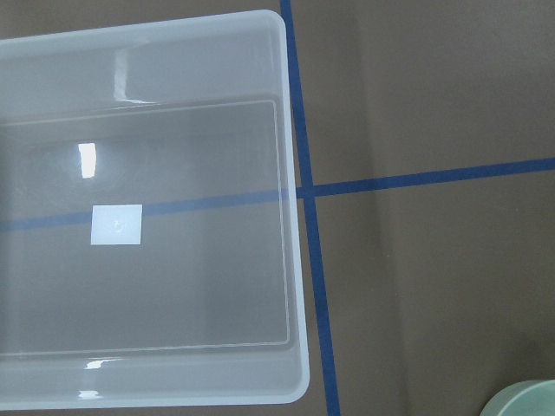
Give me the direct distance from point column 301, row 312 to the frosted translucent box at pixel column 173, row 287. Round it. 15 cm
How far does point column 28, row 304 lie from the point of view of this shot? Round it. 34 cm
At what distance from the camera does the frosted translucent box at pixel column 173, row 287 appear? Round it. 34 cm
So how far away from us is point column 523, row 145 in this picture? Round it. 33 cm
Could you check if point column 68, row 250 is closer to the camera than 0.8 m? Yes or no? yes
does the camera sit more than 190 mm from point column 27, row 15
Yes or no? yes
